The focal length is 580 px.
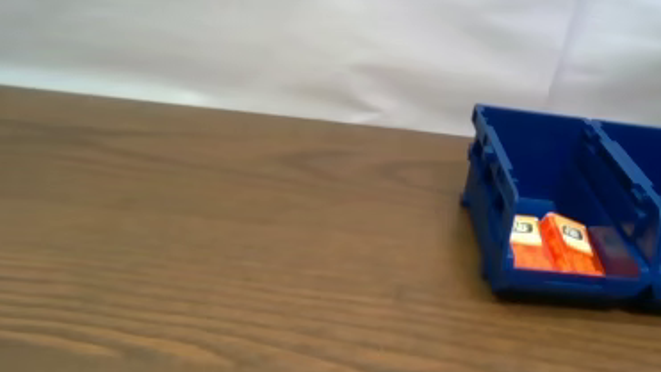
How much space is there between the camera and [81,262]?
1.239ft

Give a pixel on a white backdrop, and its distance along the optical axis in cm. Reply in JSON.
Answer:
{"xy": [202, 8], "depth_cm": 57.1}

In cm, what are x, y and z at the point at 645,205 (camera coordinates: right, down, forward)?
(20.6, 1.3, 36.2)

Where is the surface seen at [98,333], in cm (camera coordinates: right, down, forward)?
(-12.9, 8.3, 32.6)

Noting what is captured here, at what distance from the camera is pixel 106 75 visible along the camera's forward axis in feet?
1.993

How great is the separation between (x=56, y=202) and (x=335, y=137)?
10.13 inches

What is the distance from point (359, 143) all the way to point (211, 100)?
16.4cm

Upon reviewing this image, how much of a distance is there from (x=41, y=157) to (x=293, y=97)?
240 mm

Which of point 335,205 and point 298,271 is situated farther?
point 335,205

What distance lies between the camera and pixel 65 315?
1.100 ft

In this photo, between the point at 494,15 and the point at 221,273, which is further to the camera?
the point at 494,15

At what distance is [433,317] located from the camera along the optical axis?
0.361 metres

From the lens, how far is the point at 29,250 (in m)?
0.384

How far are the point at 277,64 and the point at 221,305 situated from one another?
30.7 cm

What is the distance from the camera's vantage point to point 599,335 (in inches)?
14.09

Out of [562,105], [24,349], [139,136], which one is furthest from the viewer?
[562,105]

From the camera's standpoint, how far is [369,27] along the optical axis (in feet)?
1.866

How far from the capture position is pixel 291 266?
1.295 ft
